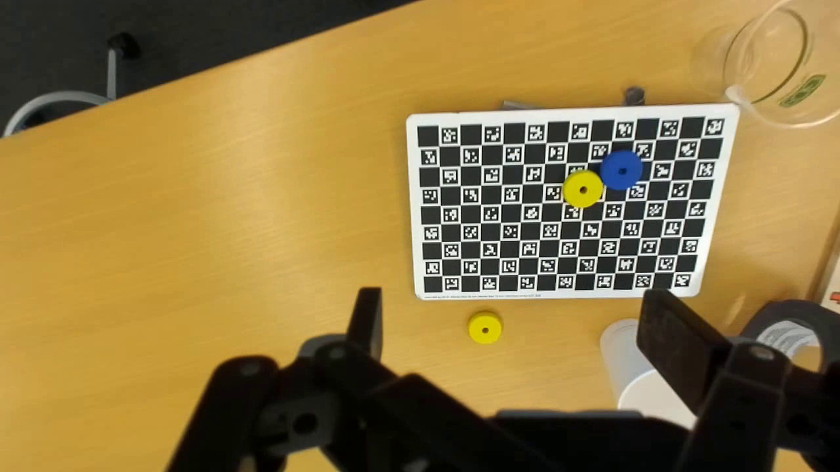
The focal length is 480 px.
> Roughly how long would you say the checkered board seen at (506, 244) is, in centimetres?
30.0 cm.
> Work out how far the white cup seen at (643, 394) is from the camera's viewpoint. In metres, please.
0.490 m.
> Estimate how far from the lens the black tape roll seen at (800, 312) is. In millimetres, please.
470 mm.
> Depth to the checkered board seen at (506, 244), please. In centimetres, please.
49.6 cm.
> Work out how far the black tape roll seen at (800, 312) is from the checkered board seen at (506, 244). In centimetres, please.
29.1 cm.
